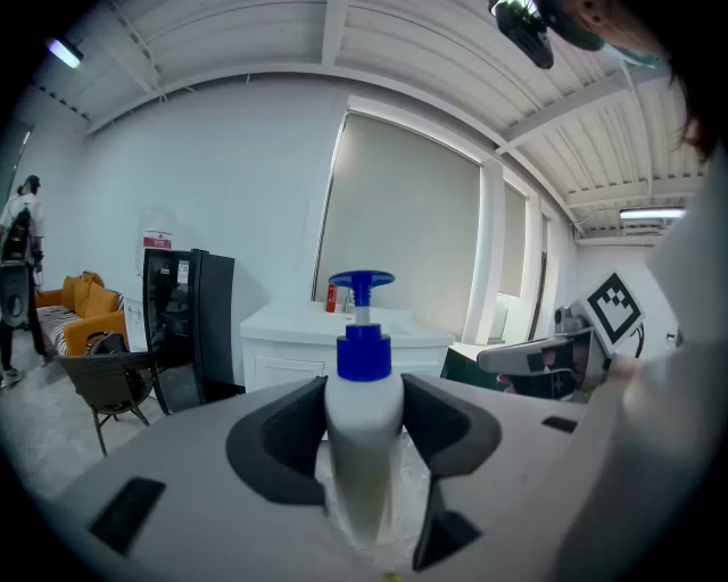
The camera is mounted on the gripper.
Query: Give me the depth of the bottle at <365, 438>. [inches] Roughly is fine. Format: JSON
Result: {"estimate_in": 3}
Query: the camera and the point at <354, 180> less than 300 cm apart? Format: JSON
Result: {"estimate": true}
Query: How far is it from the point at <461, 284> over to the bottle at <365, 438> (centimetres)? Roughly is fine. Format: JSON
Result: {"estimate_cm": 184}
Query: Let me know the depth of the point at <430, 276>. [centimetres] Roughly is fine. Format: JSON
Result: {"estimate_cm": 150}
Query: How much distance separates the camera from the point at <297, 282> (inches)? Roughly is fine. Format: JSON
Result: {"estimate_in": 43}
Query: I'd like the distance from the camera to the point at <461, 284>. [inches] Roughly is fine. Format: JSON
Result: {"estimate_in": 64}
